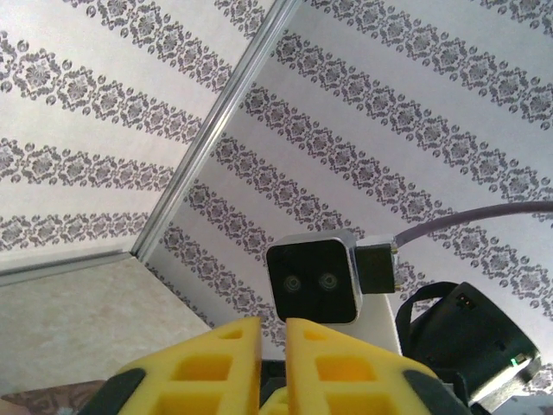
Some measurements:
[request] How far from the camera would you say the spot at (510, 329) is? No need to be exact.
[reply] 19 centimeters
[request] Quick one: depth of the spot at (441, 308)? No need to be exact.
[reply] 22 centimeters
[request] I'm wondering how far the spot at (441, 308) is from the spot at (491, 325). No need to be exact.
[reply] 3 centimeters
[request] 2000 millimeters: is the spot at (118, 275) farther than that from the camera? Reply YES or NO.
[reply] NO
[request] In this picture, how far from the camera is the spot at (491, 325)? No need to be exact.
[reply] 20 centimeters
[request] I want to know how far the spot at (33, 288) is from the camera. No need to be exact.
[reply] 58 centimeters
